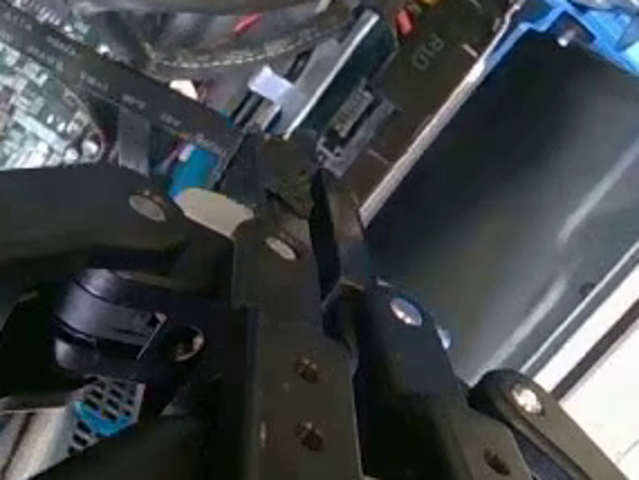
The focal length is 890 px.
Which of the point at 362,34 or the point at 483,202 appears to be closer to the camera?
the point at 362,34

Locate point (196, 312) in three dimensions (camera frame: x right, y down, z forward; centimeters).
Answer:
(-1.5, 0.9, 10.7)

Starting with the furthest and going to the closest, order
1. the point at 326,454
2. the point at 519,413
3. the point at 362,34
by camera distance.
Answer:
1. the point at 362,34
2. the point at 519,413
3. the point at 326,454

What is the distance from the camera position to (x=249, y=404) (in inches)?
3.29

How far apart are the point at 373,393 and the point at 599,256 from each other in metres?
0.099

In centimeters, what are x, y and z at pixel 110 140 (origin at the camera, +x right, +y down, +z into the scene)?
(-7.2, -3.5, 30.3)

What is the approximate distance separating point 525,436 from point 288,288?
34 millimetres

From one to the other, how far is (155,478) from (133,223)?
3.6cm

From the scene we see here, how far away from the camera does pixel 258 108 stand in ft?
0.760

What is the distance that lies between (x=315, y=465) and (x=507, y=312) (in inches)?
5.49

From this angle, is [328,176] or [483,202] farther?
[483,202]

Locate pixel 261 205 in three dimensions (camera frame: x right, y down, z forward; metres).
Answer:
(-0.009, -0.005, 0.135)

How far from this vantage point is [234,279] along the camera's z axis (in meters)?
0.110

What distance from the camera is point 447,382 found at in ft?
0.372

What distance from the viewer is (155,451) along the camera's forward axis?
83 mm

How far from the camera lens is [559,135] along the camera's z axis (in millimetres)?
244

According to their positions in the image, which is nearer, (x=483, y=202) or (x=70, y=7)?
(x=483, y=202)

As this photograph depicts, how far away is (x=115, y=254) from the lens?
10.1cm

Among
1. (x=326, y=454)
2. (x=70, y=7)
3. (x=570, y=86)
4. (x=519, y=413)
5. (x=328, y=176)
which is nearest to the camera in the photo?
(x=326, y=454)

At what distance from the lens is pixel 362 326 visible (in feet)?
0.404

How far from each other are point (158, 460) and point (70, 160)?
0.788 feet

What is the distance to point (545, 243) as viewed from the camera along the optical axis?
0.714 ft
